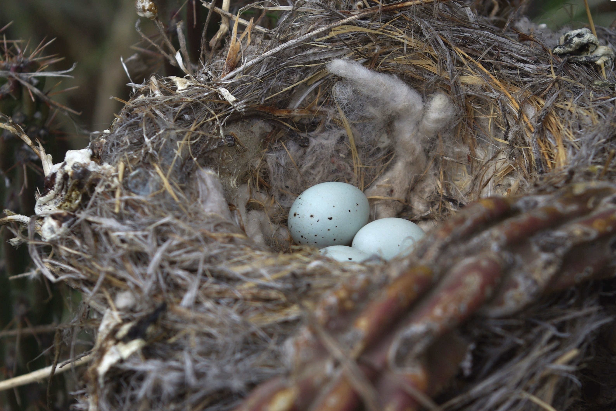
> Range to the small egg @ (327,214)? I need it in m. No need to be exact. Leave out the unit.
0.11
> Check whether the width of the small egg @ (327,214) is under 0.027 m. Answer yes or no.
yes
